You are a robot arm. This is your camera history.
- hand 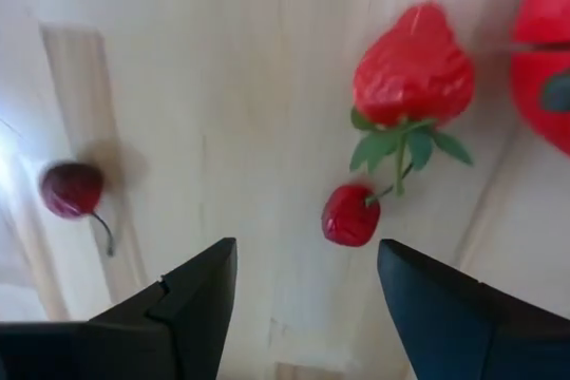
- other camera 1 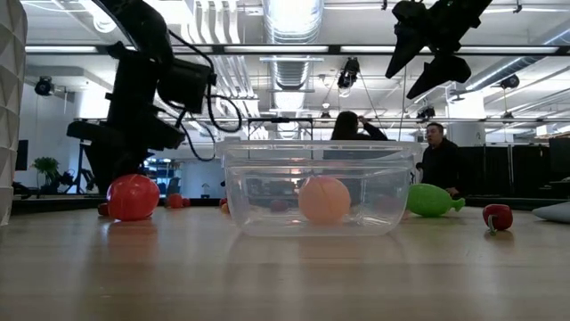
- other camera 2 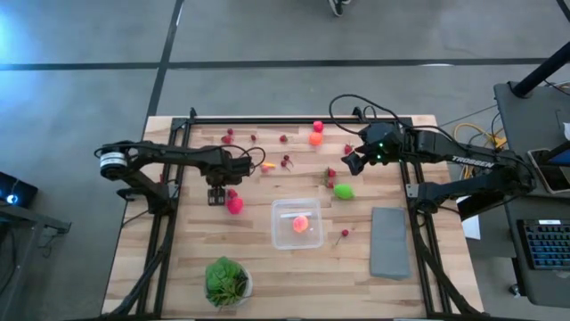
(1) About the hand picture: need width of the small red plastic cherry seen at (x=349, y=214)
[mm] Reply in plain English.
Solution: My estimate is 20 millimetres.
